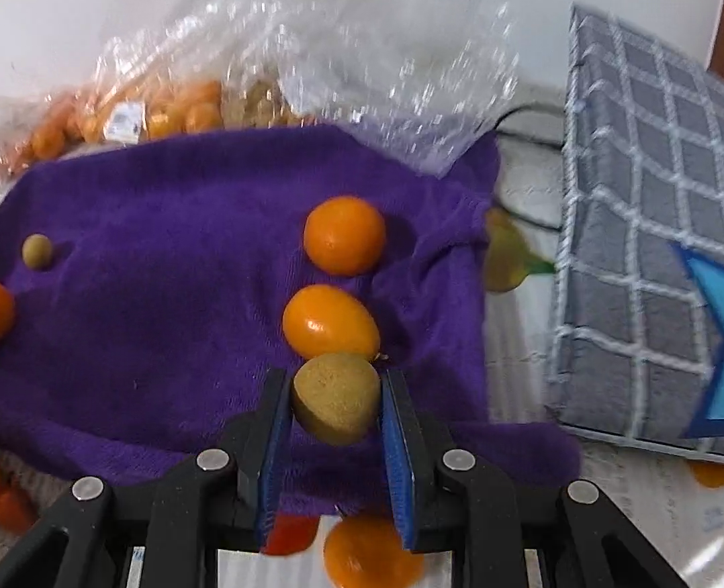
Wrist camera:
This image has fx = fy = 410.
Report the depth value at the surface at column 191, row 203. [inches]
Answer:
about 9.8 in
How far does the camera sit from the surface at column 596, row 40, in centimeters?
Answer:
about 22.3 cm
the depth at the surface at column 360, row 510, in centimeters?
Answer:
about 11.8 cm
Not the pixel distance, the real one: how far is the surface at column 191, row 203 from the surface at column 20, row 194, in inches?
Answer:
about 6.5 in
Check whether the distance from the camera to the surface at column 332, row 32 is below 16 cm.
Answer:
nope
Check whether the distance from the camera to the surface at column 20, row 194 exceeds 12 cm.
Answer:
yep
